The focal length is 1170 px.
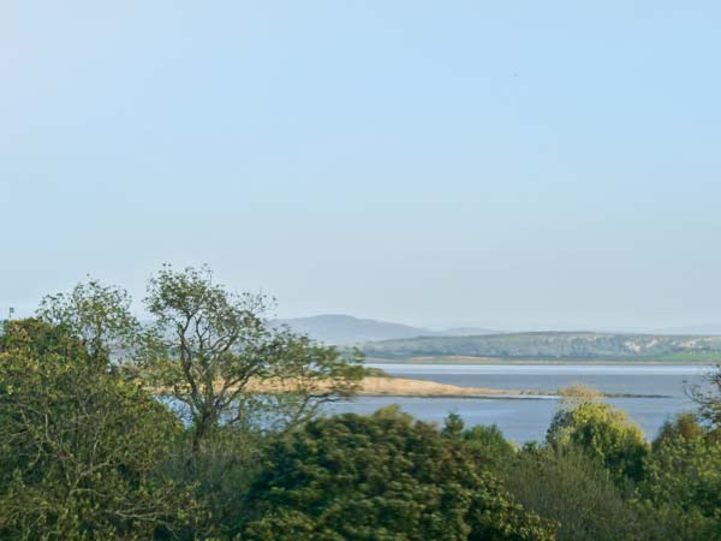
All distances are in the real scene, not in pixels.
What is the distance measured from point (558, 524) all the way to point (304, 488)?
18.6 ft

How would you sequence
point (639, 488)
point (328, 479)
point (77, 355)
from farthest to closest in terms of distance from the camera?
point (639, 488) → point (77, 355) → point (328, 479)

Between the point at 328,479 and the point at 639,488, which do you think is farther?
the point at 639,488

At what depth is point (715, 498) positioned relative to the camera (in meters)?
28.7

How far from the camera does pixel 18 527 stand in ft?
75.8

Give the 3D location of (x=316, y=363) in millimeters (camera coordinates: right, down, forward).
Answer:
(-1146, 2433, 30688)

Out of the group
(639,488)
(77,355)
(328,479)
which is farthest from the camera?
(639,488)

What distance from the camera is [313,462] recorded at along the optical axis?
23.0 m

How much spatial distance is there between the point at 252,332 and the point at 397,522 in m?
11.0

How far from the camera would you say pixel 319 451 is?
76.2 feet

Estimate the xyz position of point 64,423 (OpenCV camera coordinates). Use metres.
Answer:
(-6.19, 3.20, 24.53)

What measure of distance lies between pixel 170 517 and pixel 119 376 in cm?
518

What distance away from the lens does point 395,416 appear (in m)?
24.2

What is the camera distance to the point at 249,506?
23891 mm

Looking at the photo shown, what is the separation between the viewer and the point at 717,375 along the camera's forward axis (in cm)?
4056

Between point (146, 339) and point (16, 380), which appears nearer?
point (16, 380)

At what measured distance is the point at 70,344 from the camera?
97.7ft

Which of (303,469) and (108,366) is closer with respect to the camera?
(303,469)

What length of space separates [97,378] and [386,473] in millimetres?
7091

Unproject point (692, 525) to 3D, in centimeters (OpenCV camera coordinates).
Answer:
(765, 588, 2705)

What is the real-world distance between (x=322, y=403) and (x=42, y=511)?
9.10 metres

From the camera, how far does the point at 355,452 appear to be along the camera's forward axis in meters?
22.8

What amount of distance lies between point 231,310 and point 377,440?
9900mm
